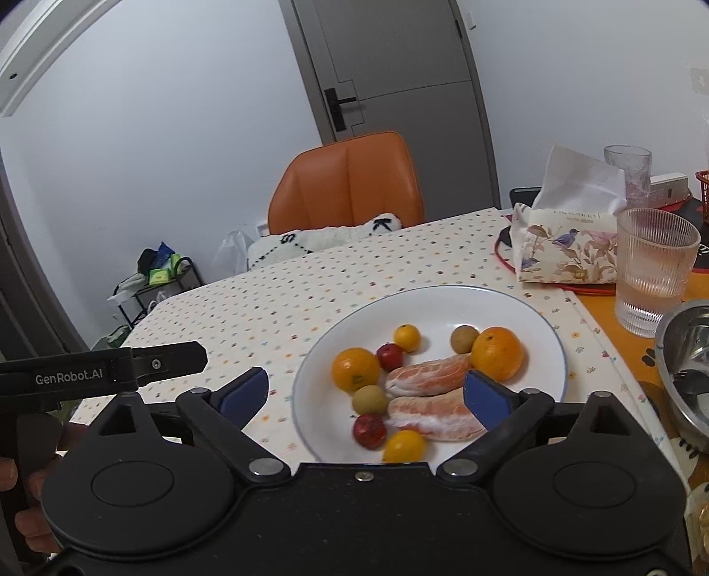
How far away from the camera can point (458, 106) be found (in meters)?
1.500

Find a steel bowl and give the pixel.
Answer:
(687, 372)

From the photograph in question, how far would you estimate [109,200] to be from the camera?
164.7 cm

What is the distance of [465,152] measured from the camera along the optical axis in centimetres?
162.9

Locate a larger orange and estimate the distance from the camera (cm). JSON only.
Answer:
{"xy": [497, 353], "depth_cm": 22.5}

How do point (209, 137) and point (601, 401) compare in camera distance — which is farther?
point (209, 137)

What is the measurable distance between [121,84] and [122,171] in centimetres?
57.6

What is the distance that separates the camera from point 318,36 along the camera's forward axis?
4.254 feet

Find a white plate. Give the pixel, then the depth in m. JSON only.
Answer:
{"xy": [510, 306], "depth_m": 0.267}

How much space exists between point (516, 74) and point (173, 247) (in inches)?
82.82

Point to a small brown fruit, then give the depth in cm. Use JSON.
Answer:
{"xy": [370, 398], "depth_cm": 23.8}

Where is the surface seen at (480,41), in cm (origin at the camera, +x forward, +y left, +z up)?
(119.1, -56.1, 122.1)

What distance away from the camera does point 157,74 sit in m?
1.300

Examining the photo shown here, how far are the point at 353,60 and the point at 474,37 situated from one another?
0.633 metres

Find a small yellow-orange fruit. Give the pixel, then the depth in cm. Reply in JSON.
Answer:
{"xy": [407, 338], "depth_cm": 29.0}

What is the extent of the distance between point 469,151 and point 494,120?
0.783ft

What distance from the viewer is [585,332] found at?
0.818ft

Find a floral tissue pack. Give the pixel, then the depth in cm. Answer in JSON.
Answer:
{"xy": [567, 248], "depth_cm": 29.4}

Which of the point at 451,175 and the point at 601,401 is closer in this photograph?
the point at 601,401

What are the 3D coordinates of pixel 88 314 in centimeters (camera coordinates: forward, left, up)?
(207.5, 234.9, -18.3)

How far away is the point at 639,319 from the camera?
0.749ft

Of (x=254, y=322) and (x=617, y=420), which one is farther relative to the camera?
(x=254, y=322)

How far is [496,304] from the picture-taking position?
0.278 m
